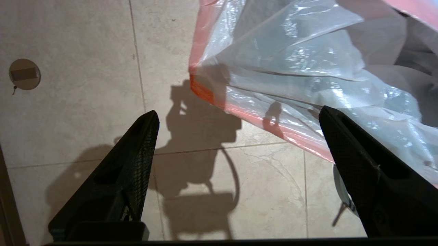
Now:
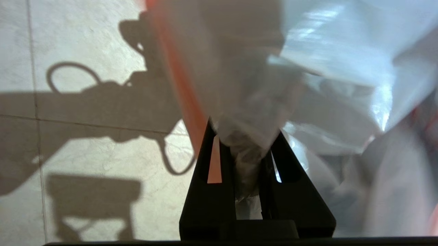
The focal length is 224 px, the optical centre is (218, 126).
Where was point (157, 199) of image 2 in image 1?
[249, 207]
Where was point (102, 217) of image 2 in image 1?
[207, 231]
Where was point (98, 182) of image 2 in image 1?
[199, 198]
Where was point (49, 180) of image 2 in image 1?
[164, 202]
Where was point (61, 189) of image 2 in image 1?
[173, 209]
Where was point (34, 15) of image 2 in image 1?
[144, 83]
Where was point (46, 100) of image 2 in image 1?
[156, 139]
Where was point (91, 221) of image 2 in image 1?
[198, 235]
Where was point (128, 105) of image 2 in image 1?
[212, 130]
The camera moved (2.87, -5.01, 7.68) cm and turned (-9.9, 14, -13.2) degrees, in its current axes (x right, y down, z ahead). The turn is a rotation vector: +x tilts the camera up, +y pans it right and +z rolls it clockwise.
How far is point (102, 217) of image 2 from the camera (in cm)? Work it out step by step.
Match in image 1: (207, 231)
Lens distortion: small
Corrected for the turn = (207, 231) rotated by (9.9, -14, 13.2) degrees = (134, 180)
Shift in y = 180 - 217 = -37 px
Pixels from centre = 180 - 126 = 54 px
Depth = (focal length * move down - pixels from centre * move ahead) / shift = (224 * (-5.01) - 54 * 7.68) / (-37) = (-1122.24 - 414.72) / (-37) = -1536.96 / (-37) = 41.5 cm
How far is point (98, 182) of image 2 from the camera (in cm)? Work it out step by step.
Match in image 1: (199, 198)
Lens distortion: small
Corrected for the turn = (199, 198) rotated by (9.9, -14, 13.2) degrees = (132, 148)
Shift in x = 132 - 98 = 34 px
Pixels from centre = 132 - 218 = -86 px
Depth = (focal length * move right - pixels from centre * move ahead) / shift = (224 * 2.87 - (-86) * 7.68) / 34 = (642.88 - (-660.48)) / 34 = 1303.36 / 34 = 38.3 cm
